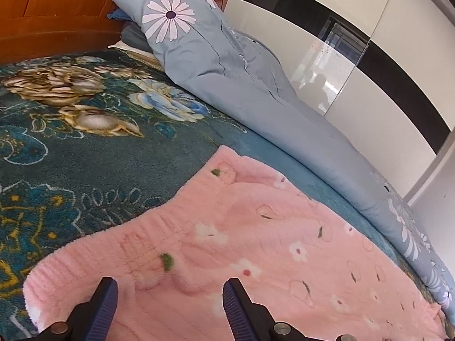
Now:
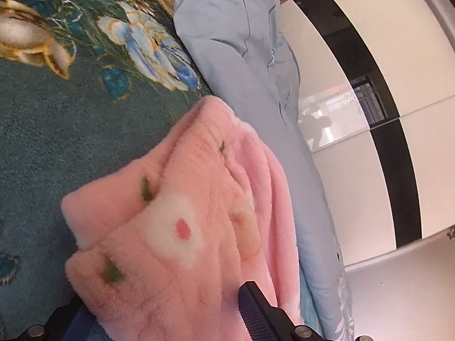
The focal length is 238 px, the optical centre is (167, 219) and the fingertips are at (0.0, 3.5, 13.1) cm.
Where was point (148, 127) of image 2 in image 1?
[196, 146]
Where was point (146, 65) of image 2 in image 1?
[173, 113]
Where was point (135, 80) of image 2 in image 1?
[174, 125]
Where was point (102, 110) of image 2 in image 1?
[170, 145]
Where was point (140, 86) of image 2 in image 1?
[179, 127]
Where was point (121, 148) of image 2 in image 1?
[190, 159]
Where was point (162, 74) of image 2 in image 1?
[184, 115]
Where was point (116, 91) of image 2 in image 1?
[169, 134]
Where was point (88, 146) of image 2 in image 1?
[176, 162]
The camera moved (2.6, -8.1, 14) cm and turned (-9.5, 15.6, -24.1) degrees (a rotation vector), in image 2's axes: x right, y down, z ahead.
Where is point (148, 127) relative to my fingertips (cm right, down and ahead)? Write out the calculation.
Same point in image 1: (196, 146)
Lens distortion: too large to triangulate
Depth by eye: about 20.7 cm
Right of the camera: about -1.8 cm
Down from the camera: about -8.5 cm
Offset = (right, down, depth) - fingertips = (-1.8, -8.5, 20.7) - (0.0, 3.5, 13.1) = (-1.8, -12.0, 7.6) cm
Between the fingers? no
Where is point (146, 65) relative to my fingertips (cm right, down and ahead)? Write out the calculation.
Same point in image 1: (173, 113)
Lens distortion: too large to triangulate
Depth by eye: about 24.8 cm
Right of the camera: about -2.6 cm
Down from the camera: about -19.2 cm
Offset = (right, down, depth) - fingertips = (-2.6, -19.2, 24.8) - (0.0, 3.5, 13.1) = (-2.6, -22.7, 11.7) cm
Between the fingers? no
